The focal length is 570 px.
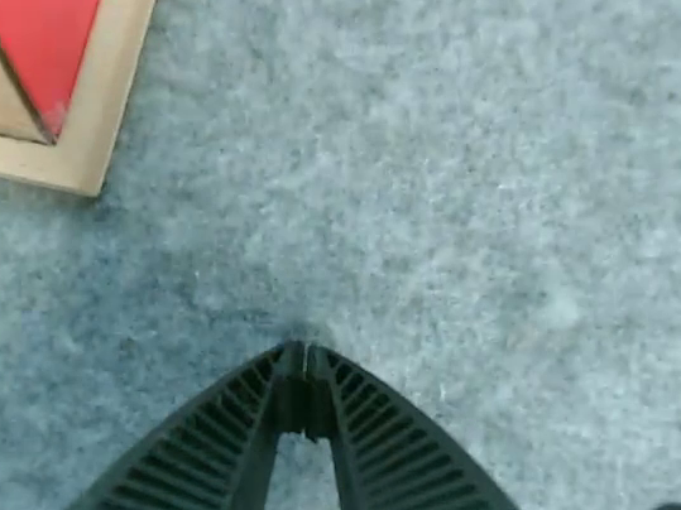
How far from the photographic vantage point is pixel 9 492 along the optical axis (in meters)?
0.138

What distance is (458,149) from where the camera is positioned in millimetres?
141

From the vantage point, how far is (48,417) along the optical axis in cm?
14.0

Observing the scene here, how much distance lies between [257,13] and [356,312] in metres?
0.083

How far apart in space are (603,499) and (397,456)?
2.57 inches

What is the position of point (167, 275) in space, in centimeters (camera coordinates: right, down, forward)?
(-4.3, 0.5, 14.2)

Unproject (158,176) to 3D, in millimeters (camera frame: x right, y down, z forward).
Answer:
(-47, -20, 146)

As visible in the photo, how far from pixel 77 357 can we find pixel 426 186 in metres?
0.096

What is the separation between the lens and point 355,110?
14.4cm

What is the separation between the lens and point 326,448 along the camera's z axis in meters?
0.133

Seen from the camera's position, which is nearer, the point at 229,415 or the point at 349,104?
the point at 229,415

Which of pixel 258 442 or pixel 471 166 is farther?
pixel 471 166

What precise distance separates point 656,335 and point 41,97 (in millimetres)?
158

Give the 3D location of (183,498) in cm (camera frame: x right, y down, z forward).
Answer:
(-2.3, 3.6, 8.4)

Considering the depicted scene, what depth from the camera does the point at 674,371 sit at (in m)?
0.130

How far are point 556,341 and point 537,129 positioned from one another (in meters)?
0.051

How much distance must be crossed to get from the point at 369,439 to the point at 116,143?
0.335 ft

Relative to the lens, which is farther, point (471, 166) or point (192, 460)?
point (471, 166)

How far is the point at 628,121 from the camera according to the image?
13.9 centimetres

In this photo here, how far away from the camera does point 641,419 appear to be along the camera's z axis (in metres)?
0.129

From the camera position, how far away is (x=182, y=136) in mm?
147
